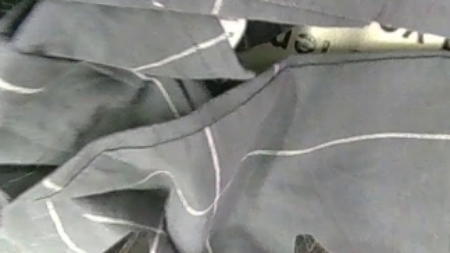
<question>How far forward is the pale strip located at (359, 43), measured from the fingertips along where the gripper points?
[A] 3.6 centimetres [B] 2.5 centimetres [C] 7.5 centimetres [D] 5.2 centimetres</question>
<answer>C</answer>
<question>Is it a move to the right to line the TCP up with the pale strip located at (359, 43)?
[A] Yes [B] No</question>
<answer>A</answer>
